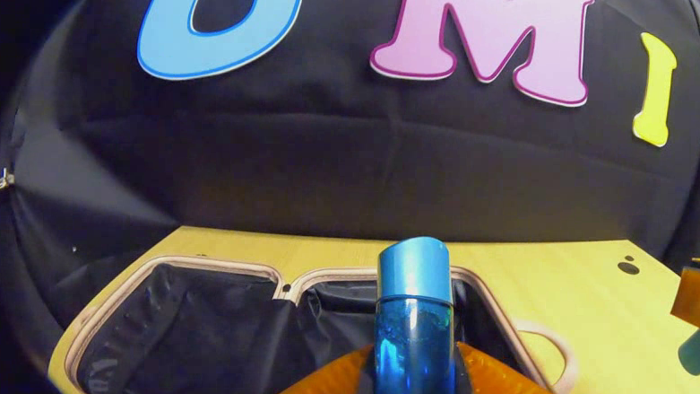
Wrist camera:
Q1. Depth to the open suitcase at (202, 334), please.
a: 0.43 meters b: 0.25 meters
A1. b

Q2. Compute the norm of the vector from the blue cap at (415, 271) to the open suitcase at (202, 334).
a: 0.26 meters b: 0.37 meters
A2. a

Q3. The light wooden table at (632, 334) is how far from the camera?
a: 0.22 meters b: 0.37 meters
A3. a

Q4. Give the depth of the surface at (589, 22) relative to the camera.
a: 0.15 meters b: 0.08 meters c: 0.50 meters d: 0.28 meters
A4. d

